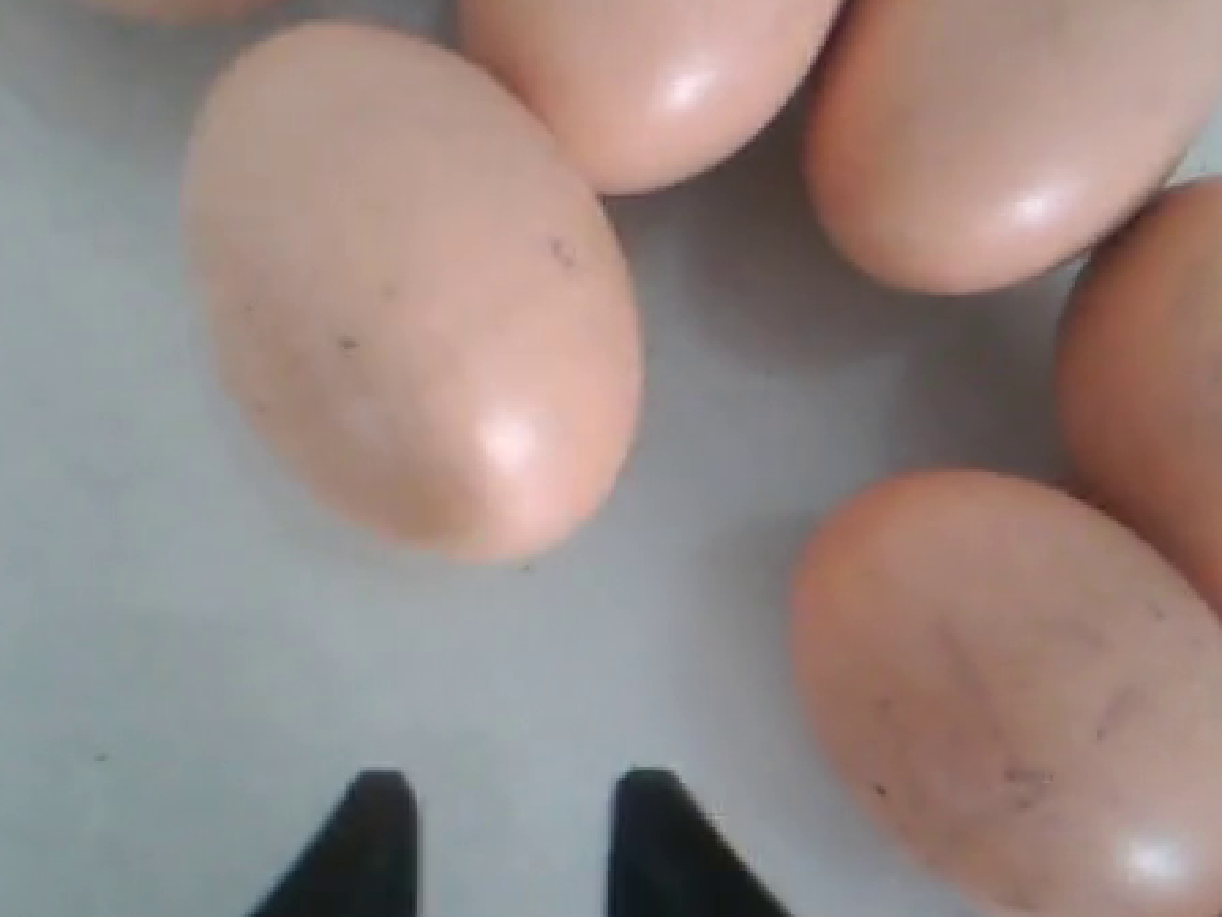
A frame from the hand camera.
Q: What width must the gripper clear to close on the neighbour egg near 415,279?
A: Approx. 39 mm.
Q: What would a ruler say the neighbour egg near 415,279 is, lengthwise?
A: Approx. 55 mm.
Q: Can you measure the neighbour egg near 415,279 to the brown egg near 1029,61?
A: Approx. 67 mm.
